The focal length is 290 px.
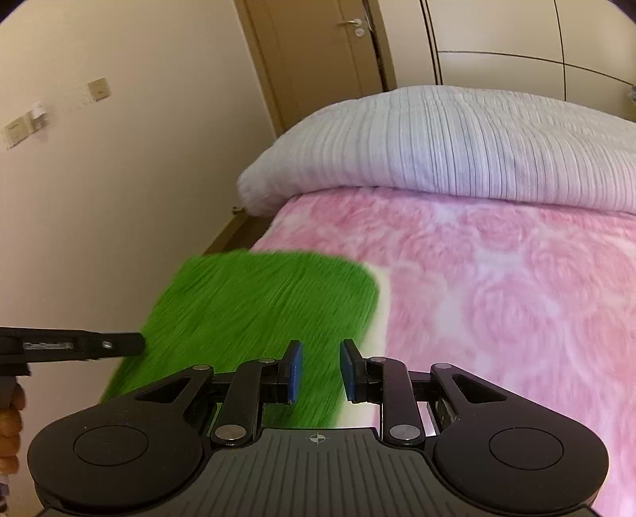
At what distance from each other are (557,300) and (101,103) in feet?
4.562

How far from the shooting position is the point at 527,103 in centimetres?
41.3

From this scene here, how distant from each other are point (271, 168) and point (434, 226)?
0.331 meters

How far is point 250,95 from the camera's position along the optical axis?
1605 mm

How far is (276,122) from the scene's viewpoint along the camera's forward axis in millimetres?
1847

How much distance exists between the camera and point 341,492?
0.041m

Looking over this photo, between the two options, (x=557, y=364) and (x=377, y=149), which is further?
(x=377, y=149)

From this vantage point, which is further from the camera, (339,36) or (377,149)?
(339,36)

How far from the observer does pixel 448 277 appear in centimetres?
31.6

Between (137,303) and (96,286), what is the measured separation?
9.09 inches

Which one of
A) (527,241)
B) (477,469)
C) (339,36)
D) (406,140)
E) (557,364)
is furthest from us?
(339,36)

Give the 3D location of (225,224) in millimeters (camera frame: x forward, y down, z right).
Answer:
(1673, -295, -518)

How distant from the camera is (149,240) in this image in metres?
1.162

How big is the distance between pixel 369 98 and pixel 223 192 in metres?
1.246

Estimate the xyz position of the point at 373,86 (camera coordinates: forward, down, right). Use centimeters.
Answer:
(146.9, -111.3, 35.3)

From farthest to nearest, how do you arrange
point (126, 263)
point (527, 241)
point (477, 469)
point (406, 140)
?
point (126, 263) > point (406, 140) > point (527, 241) > point (477, 469)

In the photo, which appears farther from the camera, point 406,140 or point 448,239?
point 406,140

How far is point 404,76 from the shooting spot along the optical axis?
4.807ft

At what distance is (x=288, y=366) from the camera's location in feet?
0.326

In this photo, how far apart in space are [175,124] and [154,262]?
2.159 ft

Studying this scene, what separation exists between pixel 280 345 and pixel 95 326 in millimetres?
1089

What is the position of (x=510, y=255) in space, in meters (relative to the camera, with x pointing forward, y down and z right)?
(0.318, -0.023, 0.253)

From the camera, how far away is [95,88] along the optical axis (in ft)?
2.352
